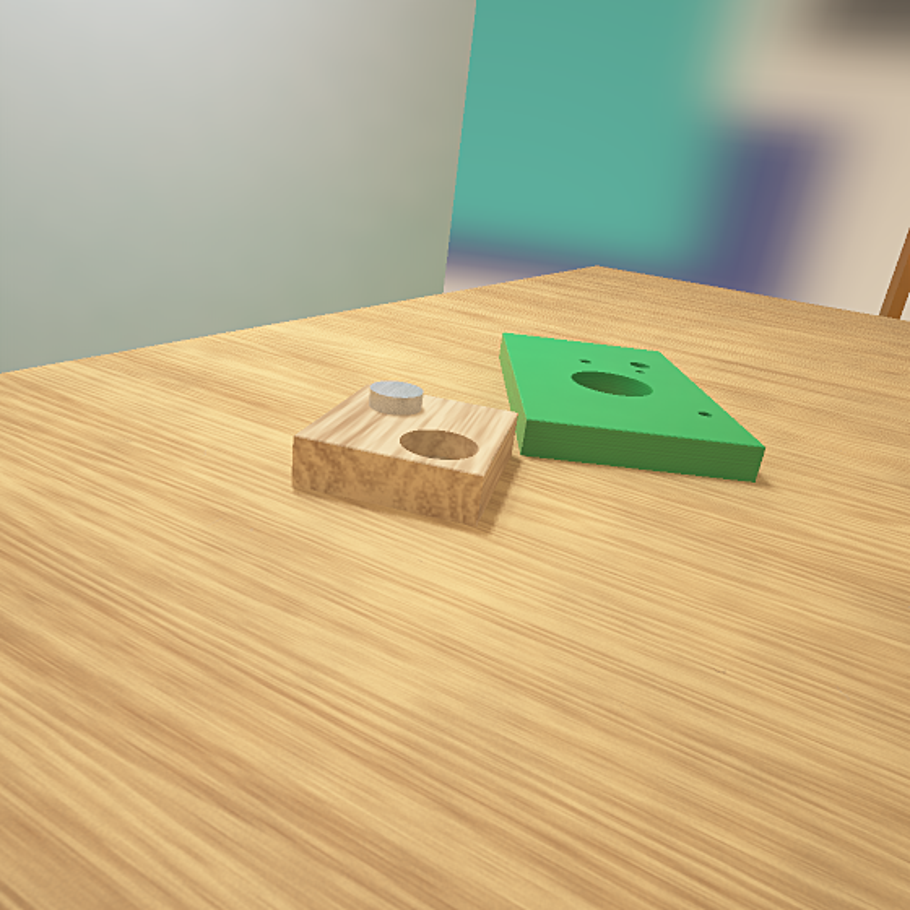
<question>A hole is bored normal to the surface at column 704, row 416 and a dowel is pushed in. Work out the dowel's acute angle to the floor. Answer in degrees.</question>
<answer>90 degrees</answer>
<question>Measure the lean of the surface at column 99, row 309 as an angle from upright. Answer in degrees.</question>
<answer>0 degrees</answer>
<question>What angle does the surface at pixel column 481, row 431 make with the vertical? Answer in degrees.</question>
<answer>90 degrees</answer>
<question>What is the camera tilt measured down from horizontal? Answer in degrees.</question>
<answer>22 degrees</answer>
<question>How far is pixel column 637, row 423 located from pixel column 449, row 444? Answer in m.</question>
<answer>0.10 meters</answer>
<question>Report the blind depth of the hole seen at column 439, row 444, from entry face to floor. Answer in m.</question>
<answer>0.01 meters</answer>
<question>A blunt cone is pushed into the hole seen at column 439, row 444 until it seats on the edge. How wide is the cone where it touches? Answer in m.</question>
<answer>0.03 meters</answer>
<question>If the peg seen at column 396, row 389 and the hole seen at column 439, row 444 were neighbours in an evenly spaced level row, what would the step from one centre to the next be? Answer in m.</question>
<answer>0.04 meters</answer>
